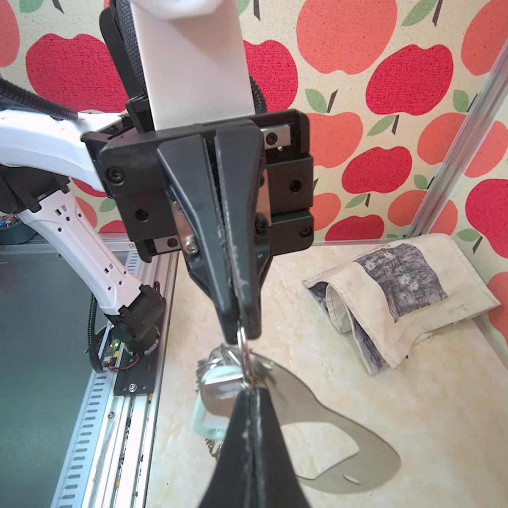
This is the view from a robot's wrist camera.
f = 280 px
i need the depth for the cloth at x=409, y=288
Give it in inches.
24.9 inches
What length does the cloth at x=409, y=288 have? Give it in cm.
34.8 centimetres
